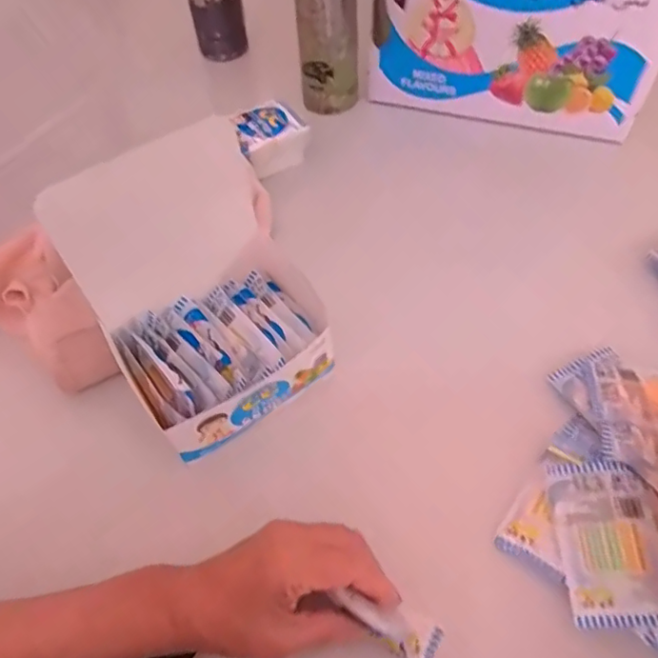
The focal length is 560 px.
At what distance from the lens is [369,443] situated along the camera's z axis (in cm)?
63.0

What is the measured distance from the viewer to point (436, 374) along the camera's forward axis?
2.081 ft

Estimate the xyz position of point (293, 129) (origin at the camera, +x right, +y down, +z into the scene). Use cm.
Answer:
(-3.7, -21.0, 59.9)

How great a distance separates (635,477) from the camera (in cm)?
39.3

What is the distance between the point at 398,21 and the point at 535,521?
1.679 ft

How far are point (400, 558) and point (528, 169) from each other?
1.491ft

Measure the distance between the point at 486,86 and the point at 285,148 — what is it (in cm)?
23.6

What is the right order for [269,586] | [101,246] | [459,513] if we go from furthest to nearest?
[459,513] > [101,246] > [269,586]

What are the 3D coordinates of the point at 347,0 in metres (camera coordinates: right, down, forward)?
(0.019, -0.341, 0.591)

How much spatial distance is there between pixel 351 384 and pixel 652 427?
0.31 meters

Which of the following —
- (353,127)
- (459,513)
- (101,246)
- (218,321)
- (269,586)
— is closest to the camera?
(269,586)

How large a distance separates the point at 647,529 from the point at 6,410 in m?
0.48

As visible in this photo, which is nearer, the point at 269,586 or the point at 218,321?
the point at 269,586

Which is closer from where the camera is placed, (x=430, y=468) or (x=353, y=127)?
(x=430, y=468)

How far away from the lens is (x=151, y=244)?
435 mm

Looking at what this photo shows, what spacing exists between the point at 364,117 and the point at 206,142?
362 mm

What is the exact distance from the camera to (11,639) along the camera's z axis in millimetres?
303

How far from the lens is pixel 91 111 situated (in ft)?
1.73

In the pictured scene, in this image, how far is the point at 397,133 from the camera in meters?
0.69

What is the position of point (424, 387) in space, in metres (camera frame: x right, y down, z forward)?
(0.107, 0.065, 0.634)

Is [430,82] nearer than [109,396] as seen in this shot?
No

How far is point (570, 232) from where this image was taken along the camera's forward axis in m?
0.62

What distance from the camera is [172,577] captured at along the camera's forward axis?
340mm
